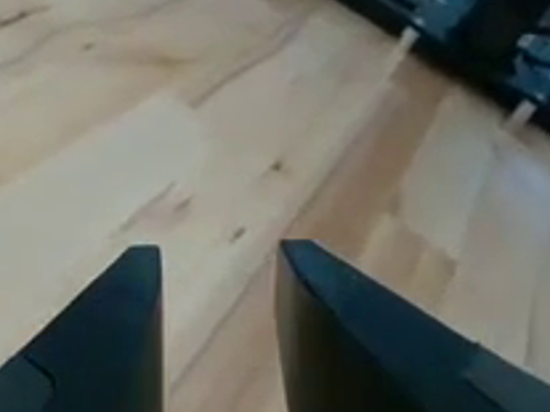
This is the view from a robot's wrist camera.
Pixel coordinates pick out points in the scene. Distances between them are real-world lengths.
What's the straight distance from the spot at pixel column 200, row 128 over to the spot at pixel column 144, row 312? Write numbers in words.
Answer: fourteen inches
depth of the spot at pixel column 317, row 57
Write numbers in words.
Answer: twenty-four inches
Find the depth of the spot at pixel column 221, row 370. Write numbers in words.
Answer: twelve inches
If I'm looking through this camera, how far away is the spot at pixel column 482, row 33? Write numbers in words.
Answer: twenty-nine inches
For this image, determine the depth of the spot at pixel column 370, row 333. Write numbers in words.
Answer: three inches
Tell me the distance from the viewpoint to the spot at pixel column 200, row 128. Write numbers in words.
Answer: seventeen inches
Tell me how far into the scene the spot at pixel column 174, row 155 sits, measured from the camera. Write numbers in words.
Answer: sixteen inches
